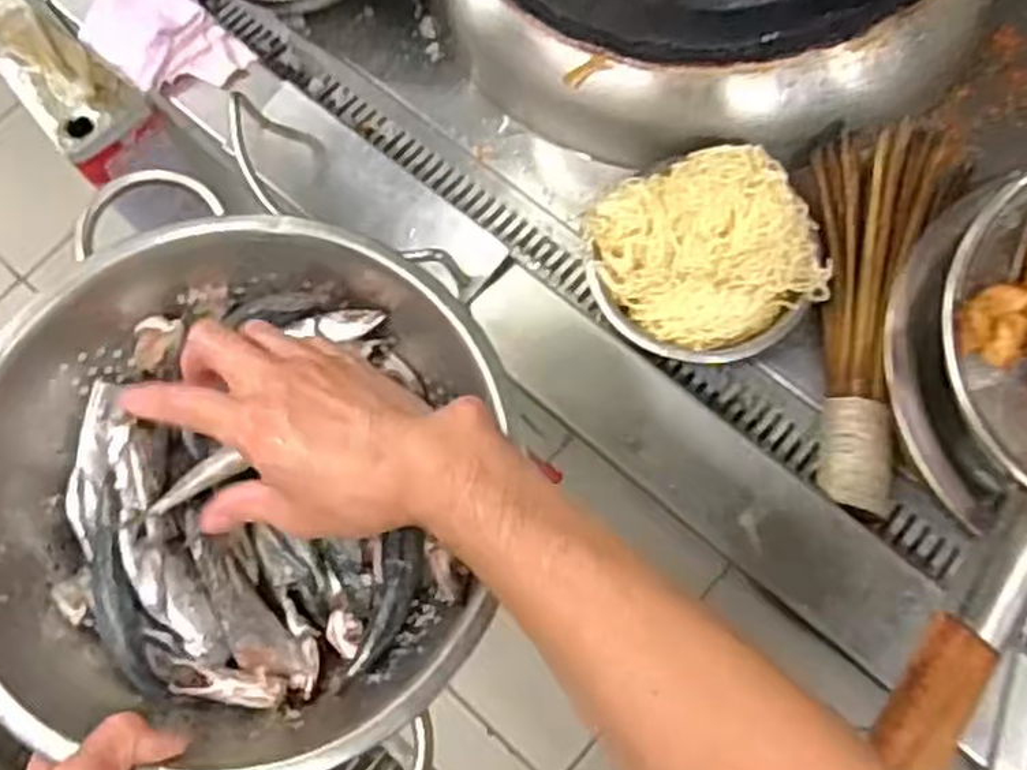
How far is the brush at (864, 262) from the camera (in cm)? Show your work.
Edge pixels: (911, 120), (828, 500)
Real size parallel to the image plane ≈ 28.0 cm
Size in the image = √((911 − 828)² + (500 − 120)²) = 389 px
Focal length ≈ 960 px
Distance from the camera = focal length × real size ÷ size in the image = 960 × 28.0 ÷ 389 = 69.1 cm
